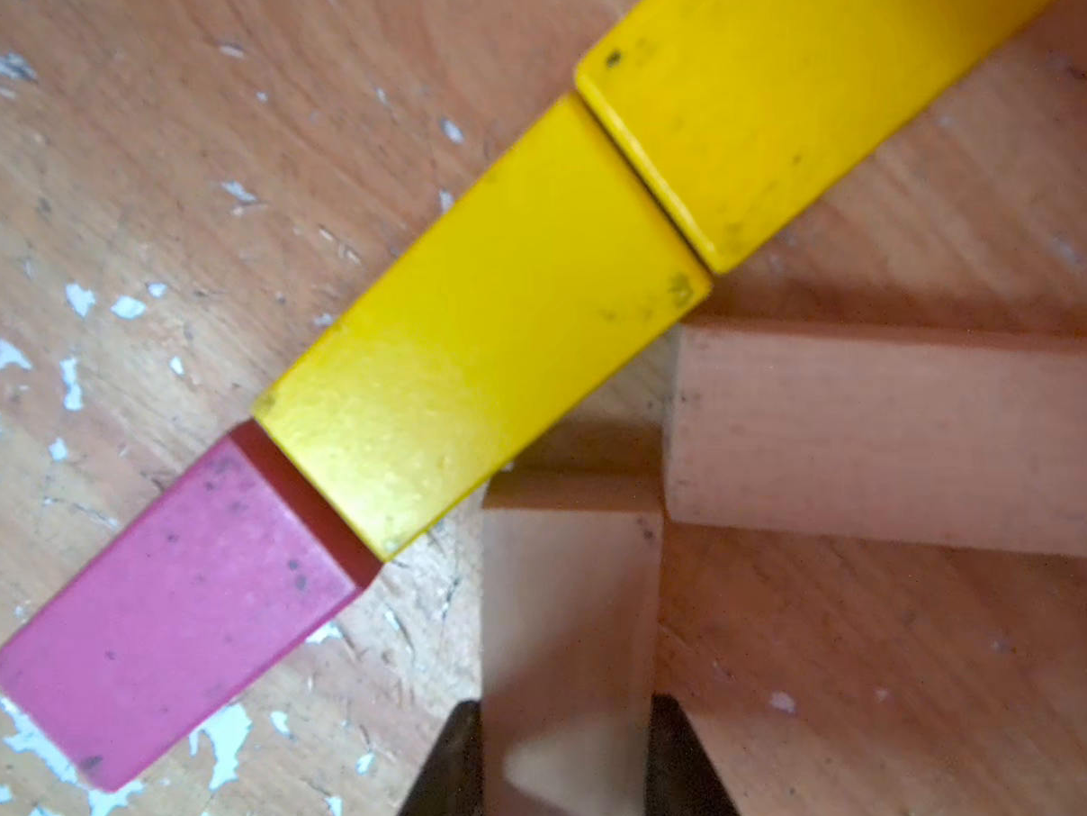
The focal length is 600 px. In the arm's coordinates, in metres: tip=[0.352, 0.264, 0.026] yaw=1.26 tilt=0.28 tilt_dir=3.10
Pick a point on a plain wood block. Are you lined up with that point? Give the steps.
Plain wood block: at (569, 602)
Going straight down, the gripper lands at: (572, 734)
Offset right in the image: about 0.000 m
Offset up in the image: about 0.025 m
Image right, in the arm's axes = (cos(yaw), sin(yaw)) = (cos(1.26), sin(1.26)) = (0.306, 0.952)
Image up, in the arm's axes = (-sin(yaw), cos(yaw)) = (-0.952, 0.306)
Move = offset right * image right + offset up * image up = 0.000 * (0.306, 0.952) + 0.025 * (-0.952, 0.306) = (-0.024, 0.008) m
New position = tip + move = (0.352, 0.264) + (-0.024, 0.008) = (0.328, 0.272) m
Distance to move = sqrt((-0.024)^2 + 0.008^2) = 0.025 m
Lined up (within 0.02 m)? 0.025 >= 0.02, so no
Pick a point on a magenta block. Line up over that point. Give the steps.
Magenta block: at (168, 620)
Going straight down, the gripper lands at: (572, 734)
Offset right in the image: about -0.060 m
Offset up in the image: about 0.020 m
Image right, in the arm's axes = (cos(yaw), sin(yaw)) = (cos(1.26), sin(1.26)) = (0.306, 0.952)
Image up, in the arm's axes = (-sin(yaw), cos(yaw)) = (-0.952, 0.306)
Move = offset right * image right + offset up * image up = -0.060 * (0.306, 0.952) + 0.020 * (-0.952, 0.306) = (-0.037, -0.051) m
New position = tip + move = (0.352, 0.264) + (-0.037, -0.051) = (0.315, 0.213) m
Distance to move = sqrt((-0.037)^2 + (-0.051)^2) = 0.063 m
Lined up already (within 0.02 m)? 0.063 >= 0.02, so no
